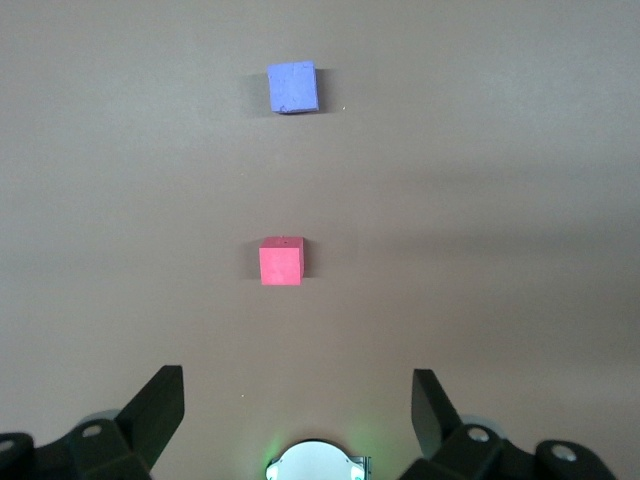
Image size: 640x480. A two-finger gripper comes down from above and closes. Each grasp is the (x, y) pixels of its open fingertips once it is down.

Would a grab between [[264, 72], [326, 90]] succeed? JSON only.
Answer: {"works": true}

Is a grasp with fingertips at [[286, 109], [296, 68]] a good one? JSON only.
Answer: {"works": false, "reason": "too_narrow"}

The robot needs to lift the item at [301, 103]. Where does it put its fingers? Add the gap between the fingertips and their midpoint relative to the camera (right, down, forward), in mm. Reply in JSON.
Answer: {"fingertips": [[265, 91], [325, 87]], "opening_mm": 84, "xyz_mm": [-39, -216, 539]}

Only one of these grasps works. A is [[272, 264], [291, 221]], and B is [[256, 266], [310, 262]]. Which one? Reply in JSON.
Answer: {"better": "B", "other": "finger_hits_object"}

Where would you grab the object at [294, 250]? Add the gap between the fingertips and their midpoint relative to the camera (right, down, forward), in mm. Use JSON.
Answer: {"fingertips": [[257, 260], [308, 259]], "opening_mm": 81, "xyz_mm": [-63, 24, 609]}

